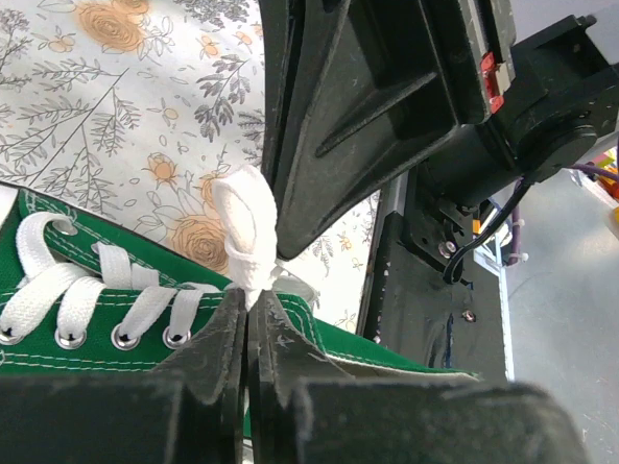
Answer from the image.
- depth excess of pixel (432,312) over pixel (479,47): 183 millimetres
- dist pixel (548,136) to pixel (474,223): 120 millimetres
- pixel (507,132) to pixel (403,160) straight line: 218 millimetres
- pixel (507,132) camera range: 344 millimetres
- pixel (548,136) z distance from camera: 329 millimetres
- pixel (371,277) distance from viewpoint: 322 millimetres
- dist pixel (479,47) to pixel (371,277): 194 millimetres
